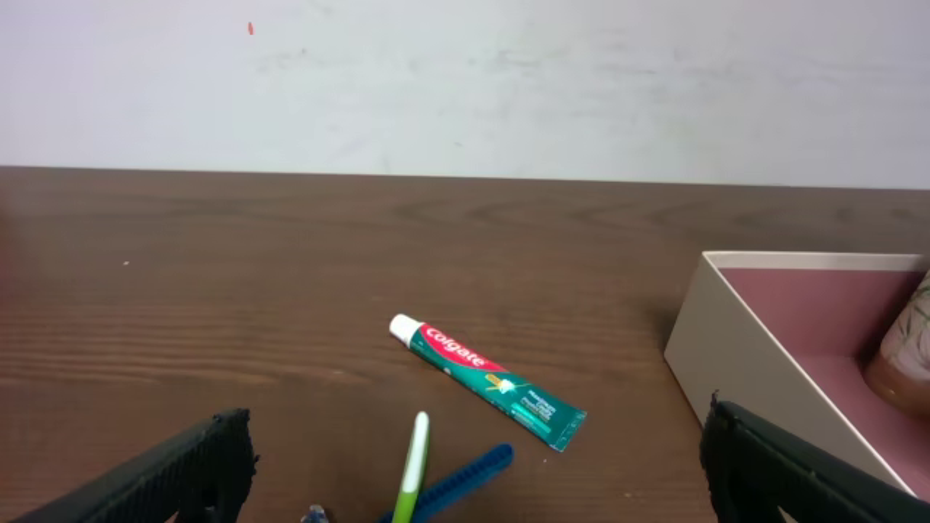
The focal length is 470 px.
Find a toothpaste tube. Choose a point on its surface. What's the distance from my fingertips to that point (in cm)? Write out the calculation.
Where the fingertips would meet: at (463, 429), depth: about 9.5 cm
Toothpaste tube: at (528, 404), depth: about 28.9 cm
Forward = object depth - fingertip depth = 28.9 - 9.5 = 19.4 cm
Right of the fingertips: about 3.8 cm
Down from the fingertips: about 5.3 cm
Total distance = sqrt(forward^2 + right^2 + down^2) = sqrt(19.4^2 + 3.8^2 + 5.3^2) = 20.5 cm
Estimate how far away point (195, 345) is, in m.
0.336
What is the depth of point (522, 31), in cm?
51.8
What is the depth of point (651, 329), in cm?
37.5
